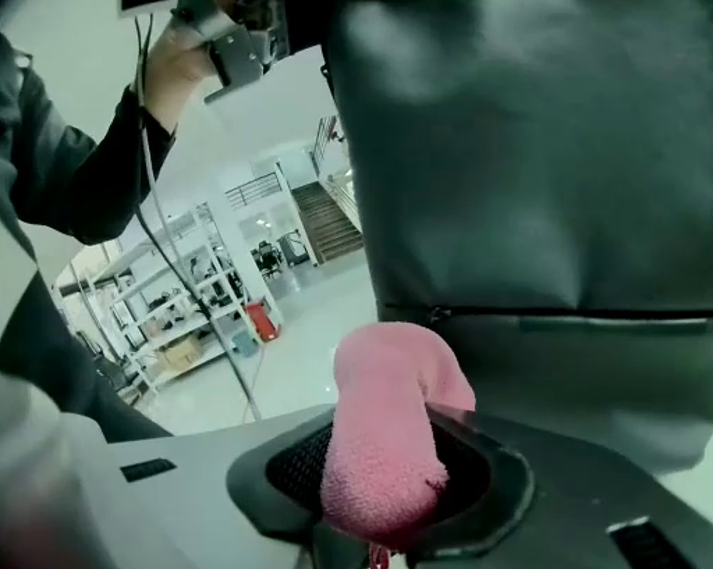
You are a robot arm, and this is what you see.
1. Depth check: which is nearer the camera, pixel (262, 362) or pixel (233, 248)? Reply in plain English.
Comparing pixel (262, 362) with pixel (233, 248), the nearer to the camera is pixel (262, 362).
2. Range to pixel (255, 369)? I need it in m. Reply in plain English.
In camera coordinates, pixel (255, 369) has a depth of 2.16 meters.
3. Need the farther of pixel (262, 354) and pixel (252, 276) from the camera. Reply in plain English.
For pixel (262, 354) versus pixel (252, 276), the deeper object is pixel (252, 276).
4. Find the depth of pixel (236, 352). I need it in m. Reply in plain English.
The range from the camera to pixel (236, 352) is 2.69 meters.
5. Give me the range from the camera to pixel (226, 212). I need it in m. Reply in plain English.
The distance from the camera to pixel (226, 212) comes out to 2.81 meters.
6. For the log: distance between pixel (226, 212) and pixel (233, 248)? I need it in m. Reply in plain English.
The estimated distance from pixel (233, 248) to pixel (226, 212) is 0.54 meters.
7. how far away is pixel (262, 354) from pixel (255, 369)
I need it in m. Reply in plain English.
The real-world distance between pixel (255, 369) and pixel (262, 354) is approximately 0.28 meters.
